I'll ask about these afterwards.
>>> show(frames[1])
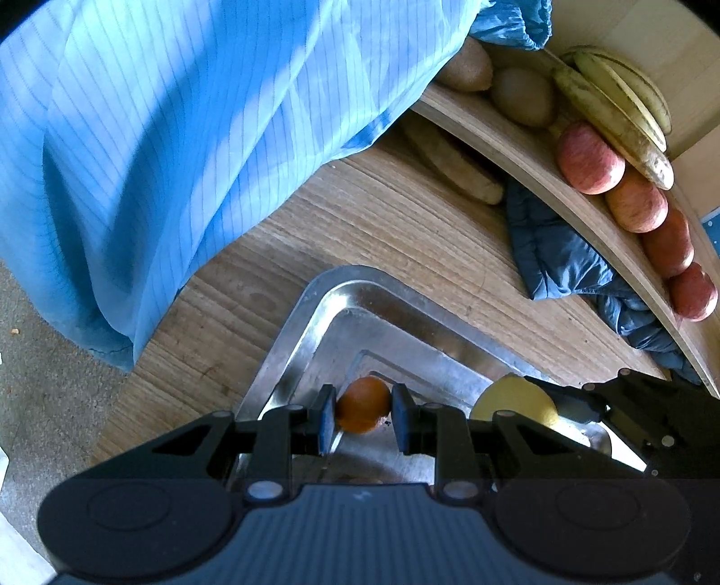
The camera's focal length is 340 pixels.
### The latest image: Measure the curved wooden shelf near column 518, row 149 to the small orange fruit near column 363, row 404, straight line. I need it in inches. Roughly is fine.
8 in

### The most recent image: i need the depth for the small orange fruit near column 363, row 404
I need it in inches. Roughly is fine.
6 in

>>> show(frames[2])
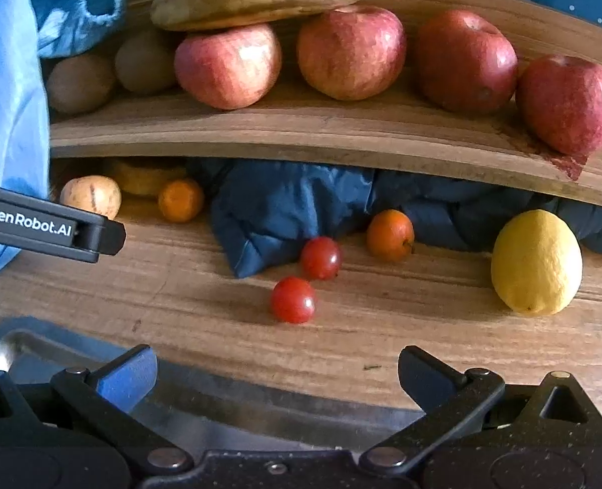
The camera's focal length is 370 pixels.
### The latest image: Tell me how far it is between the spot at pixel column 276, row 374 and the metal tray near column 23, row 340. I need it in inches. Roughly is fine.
7 in

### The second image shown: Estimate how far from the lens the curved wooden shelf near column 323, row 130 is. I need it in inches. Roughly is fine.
8 in

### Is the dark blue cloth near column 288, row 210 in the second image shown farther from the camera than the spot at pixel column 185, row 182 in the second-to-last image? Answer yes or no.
yes

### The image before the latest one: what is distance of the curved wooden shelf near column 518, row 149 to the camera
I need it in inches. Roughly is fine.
8 in

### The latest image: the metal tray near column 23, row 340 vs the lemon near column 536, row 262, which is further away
the metal tray

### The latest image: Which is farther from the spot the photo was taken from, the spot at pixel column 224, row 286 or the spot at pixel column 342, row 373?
the spot at pixel column 224, row 286

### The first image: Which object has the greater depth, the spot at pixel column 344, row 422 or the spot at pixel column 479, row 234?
the spot at pixel column 479, row 234

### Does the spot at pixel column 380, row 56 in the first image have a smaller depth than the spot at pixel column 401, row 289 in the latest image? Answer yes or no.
yes

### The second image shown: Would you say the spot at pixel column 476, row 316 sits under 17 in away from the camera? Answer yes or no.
yes

